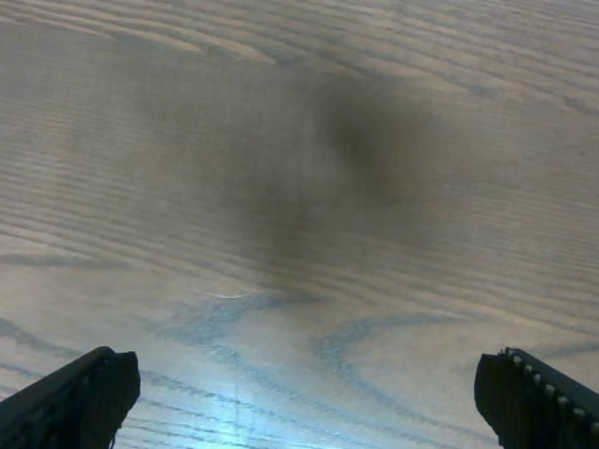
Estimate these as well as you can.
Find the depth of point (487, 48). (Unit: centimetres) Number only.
35.3
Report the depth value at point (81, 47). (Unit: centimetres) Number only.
34.8
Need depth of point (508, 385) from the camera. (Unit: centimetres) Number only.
9.0
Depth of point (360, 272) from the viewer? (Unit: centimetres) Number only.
30.9
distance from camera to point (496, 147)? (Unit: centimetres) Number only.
33.3
